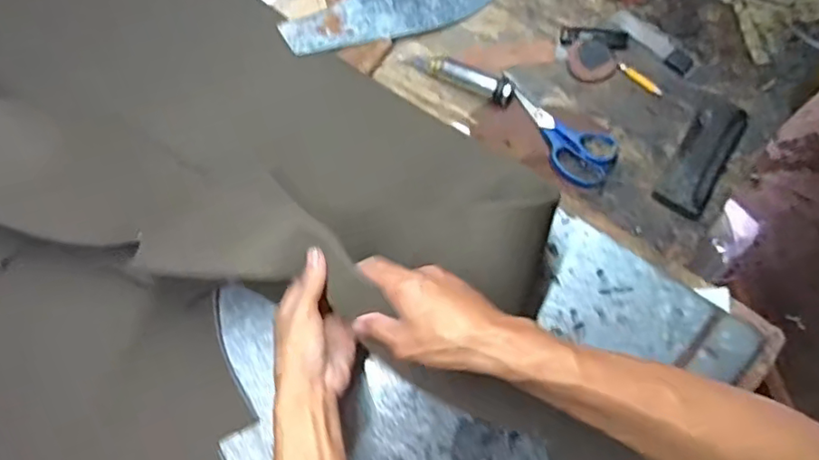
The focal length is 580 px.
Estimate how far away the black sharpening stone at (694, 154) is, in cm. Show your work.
Endpoints: (731, 104), (671, 211)
Physical size ≈ 13.9 cm
Apparent size = √((731 − 671)² + (211 − 104)²) = 123 px
Distance = focal length × physical size / apparent size = 580 × 13.9 / 123 = 65.5 cm
